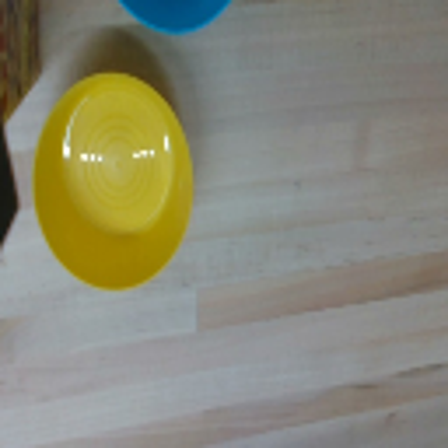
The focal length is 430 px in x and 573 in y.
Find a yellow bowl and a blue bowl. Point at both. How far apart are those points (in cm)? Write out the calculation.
Yellow bowl: at (113, 173), depth ≈ 34.8 cm
Blue bowl: at (166, 15), depth ≈ 30.2 cm
Difference across the image ≈ 9.2 cm
Depth difference = 34.8 − 30.2 = 4.6 cm
Total distance = √(difference across the image² + depth difference²) = √(9.2² + 4.6²) = 10.3 cm
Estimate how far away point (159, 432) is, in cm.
44.4
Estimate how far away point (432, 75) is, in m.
0.389
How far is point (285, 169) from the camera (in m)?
0.388
